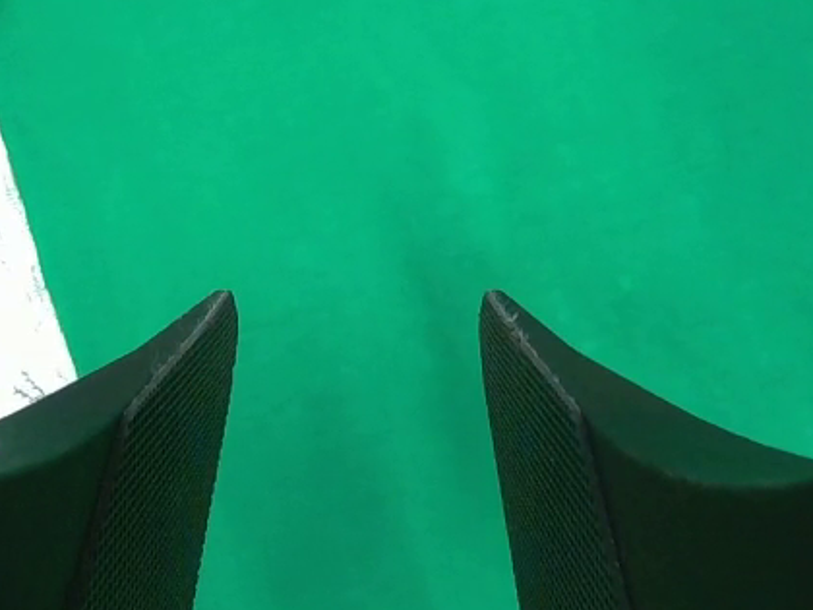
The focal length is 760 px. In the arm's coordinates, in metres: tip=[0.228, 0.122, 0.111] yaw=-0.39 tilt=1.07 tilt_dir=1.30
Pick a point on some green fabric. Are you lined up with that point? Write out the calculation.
Green fabric: pixel (368, 33)
Going straight down, the gripper lands at: (425, 328)
Error right in the image ≈ -0.019 m
Error up in the image ≈ 0.100 m
Image right, in the arm's axes = (cos(yaw), sin(yaw)) = (cos(-0.39), sin(-0.39)) = (0.925, -0.380)
Image up, in the arm's axes = (-sin(yaw), cos(yaw)) = (0.380, 0.925)
Move = error right × image right + error up × image up = -0.019 × (0.925, -0.380) + 0.100 × (0.380, 0.925) = (0.020, 0.100) m
Goal = tip + move = (0.228, 0.122) + (0.020, 0.100) = (0.248, 0.222) m
Length of the move = √(0.020² + 0.100²) = 0.102 m
Lined up (within 0.02 m)? 0.102 ≥ 0.02, so no
